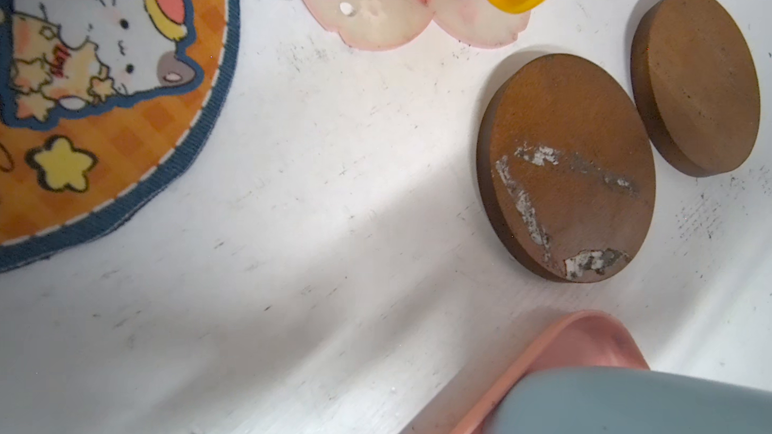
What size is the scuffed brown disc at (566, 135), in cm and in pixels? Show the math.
Actual size ≈ 10.7 cm
Edges: (566, 54), (566, 280)
Apparent size = 280 - 54 = 226 px
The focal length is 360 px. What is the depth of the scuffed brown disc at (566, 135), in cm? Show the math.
Depth = focal length · actual size / apparent size = 360 · 10.7 / 226 = 17.0 cm
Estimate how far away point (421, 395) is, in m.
0.154
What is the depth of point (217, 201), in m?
0.130
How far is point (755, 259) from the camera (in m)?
0.249
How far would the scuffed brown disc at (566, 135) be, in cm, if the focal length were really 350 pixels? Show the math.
Depth = focal length · actual size / apparent size = 350 · 10.7 / 226 = 16.6 cm
